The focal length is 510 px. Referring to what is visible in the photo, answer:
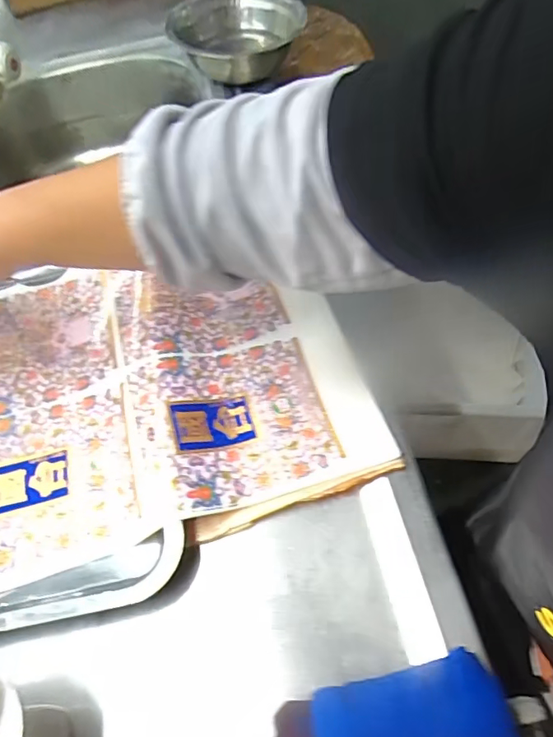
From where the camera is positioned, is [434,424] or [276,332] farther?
[434,424]

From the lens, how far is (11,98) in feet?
2.62

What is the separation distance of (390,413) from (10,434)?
0.62 metres

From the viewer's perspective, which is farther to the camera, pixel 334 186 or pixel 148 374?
pixel 148 374

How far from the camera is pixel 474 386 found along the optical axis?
1.07 metres

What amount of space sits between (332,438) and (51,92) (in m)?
0.70

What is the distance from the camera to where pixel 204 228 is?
0.32m

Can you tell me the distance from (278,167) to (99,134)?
26.16 inches

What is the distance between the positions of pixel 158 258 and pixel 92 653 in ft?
0.92

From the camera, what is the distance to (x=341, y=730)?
0.23 metres

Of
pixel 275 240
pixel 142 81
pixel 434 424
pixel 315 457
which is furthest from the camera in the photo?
pixel 434 424

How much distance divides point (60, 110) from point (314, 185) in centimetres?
69.5

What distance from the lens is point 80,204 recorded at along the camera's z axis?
34.1cm

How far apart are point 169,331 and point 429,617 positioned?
29.5cm

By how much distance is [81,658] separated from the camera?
0.34 metres

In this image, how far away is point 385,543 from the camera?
32.9 cm

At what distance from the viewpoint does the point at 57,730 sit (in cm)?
27.4

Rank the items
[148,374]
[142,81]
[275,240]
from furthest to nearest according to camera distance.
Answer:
[142,81]
[148,374]
[275,240]

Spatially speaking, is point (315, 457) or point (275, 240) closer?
point (275, 240)

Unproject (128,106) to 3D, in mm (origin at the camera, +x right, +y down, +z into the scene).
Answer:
(-211, -365, 811)

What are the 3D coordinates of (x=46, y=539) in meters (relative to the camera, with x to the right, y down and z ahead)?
(-0.165, 0.126, 0.353)

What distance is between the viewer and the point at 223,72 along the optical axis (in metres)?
0.67

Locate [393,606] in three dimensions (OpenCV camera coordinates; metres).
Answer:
(0.076, 0.156, 0.304)
